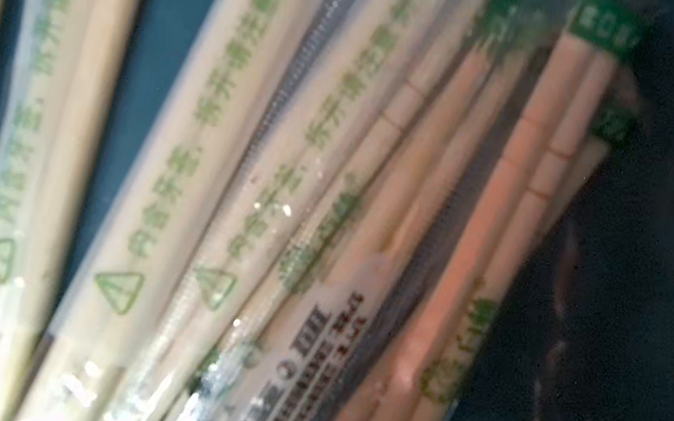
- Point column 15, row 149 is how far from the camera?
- 4.1 inches
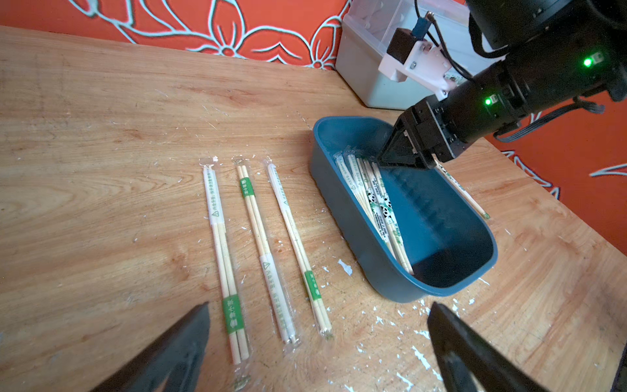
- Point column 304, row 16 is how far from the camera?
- 20.2 inches
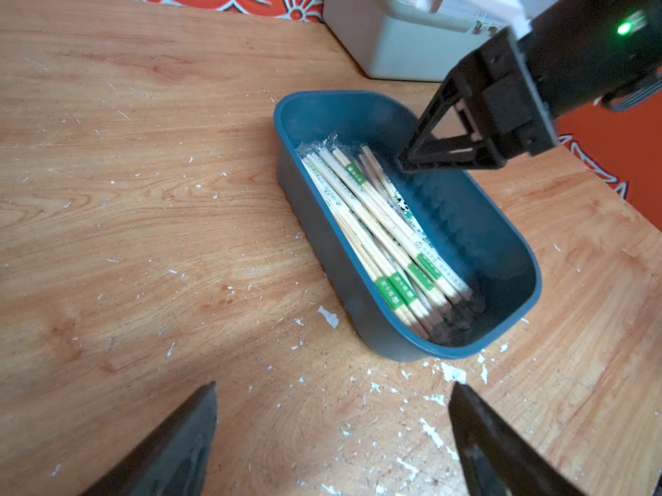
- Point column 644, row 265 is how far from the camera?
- 16.2 inches
